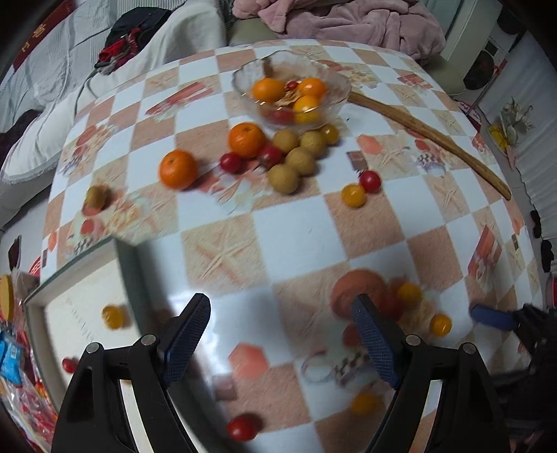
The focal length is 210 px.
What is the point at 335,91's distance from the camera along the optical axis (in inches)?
8.04

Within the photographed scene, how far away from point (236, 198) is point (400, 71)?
418mm

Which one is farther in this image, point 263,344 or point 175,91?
point 175,91

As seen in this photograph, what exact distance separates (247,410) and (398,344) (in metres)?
0.139

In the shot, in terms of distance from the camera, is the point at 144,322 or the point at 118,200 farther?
the point at 118,200

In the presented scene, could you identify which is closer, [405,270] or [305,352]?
[305,352]

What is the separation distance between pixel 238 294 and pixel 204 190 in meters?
0.100

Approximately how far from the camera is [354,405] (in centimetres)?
12.7

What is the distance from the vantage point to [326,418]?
0.131 metres

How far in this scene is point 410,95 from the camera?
260 mm

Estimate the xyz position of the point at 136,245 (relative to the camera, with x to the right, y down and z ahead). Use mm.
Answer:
(-136, 8, 171)

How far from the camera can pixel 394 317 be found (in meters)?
0.145

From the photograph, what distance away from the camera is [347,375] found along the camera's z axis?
14.3 cm

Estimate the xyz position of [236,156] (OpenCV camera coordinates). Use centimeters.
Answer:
(-4.0, -7.4, 18.5)

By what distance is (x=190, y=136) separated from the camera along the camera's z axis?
210mm

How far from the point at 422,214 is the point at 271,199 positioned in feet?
0.515

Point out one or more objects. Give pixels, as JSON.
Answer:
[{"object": "glass bowl", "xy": [244, 78]}]

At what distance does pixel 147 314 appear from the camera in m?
0.144
